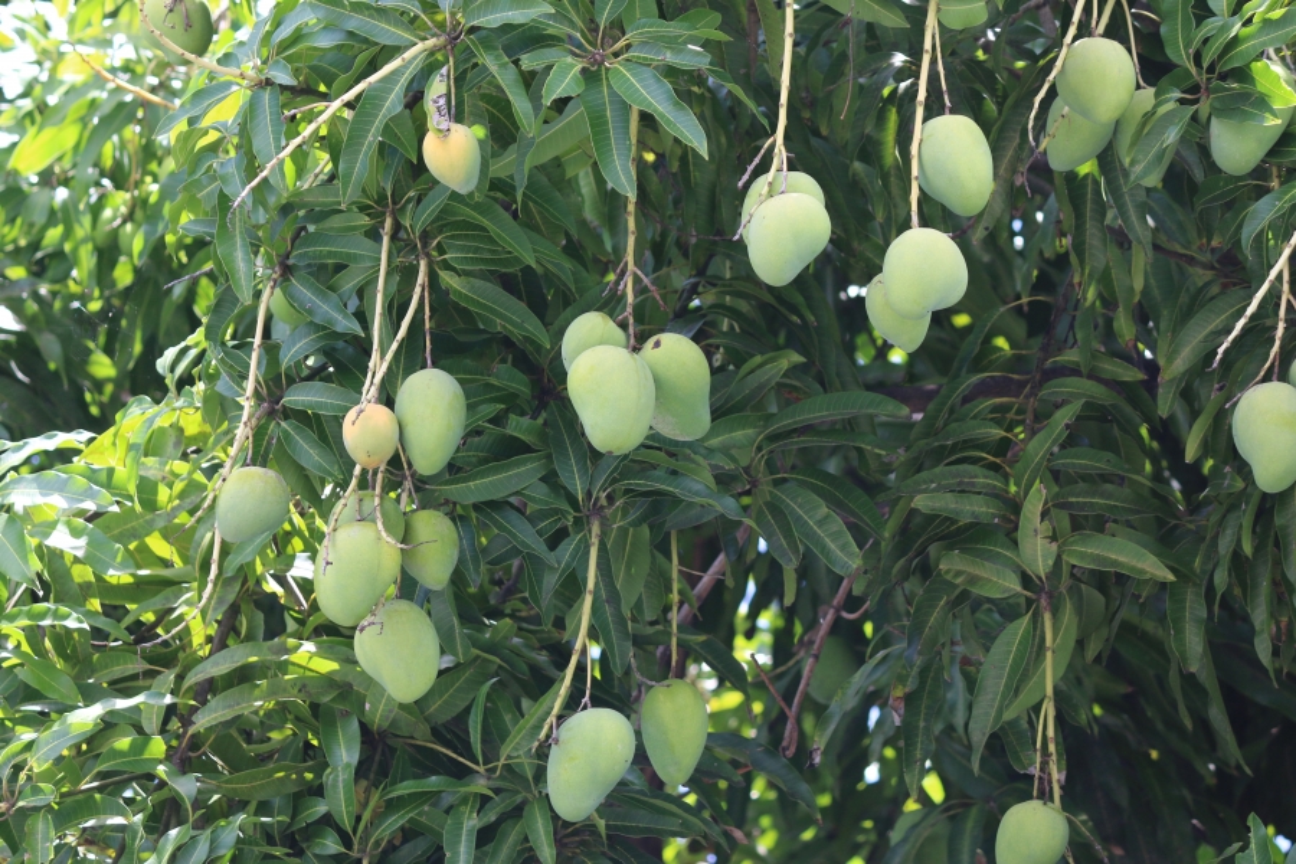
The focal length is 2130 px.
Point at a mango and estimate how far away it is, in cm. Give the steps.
Location: (588, 761)
Opposite edges: (562, 817), (612, 710)
Span in pixels = √((612 − 562)² + (817 − 710)²) = 118 px
Actual span ≈ 10.5 cm
Distance from the camera = focal length × actual span / span in pixels = 2130 × 10.5 / 118 = 189.5 cm
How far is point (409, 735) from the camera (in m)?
2.29
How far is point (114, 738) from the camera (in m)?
2.27
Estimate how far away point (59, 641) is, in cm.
236.6
